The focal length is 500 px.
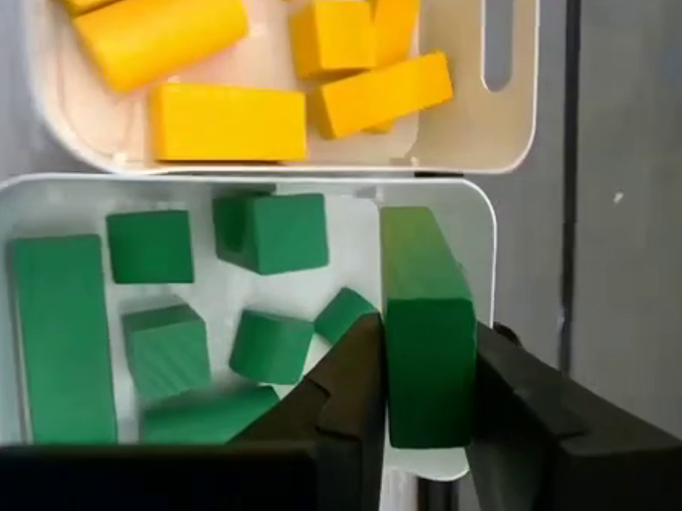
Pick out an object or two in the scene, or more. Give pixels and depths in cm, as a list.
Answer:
- long green block (427, 347): 8.0 cm

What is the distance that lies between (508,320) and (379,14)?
53.67 inches

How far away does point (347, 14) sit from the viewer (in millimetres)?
228

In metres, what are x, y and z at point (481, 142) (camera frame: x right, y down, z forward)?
(0.071, -0.057, 0.247)

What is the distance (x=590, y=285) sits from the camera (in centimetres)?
165.8

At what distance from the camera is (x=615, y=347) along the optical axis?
1.757m

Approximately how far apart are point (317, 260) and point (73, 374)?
0.106m

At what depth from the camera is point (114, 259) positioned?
0.211m

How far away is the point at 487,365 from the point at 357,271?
0.202 meters

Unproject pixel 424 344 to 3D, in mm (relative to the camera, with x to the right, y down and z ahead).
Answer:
(14, 14, 80)

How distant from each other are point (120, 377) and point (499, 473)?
0.195 metres

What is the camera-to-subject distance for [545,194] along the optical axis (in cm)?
151.1

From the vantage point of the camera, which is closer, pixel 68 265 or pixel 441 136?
pixel 68 265

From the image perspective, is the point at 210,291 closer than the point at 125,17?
No

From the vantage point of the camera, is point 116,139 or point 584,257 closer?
point 116,139

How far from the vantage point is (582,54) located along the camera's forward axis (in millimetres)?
1536

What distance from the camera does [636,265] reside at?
5.823 feet

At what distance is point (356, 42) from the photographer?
9.09 inches
